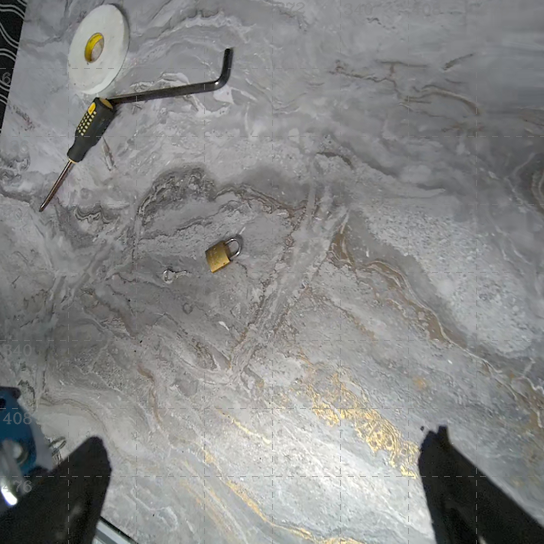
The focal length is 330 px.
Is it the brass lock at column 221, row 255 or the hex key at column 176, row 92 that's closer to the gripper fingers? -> brass lock
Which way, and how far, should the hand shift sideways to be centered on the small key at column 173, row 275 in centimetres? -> 10.0 to the left
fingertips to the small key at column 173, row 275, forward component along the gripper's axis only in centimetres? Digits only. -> 27.5
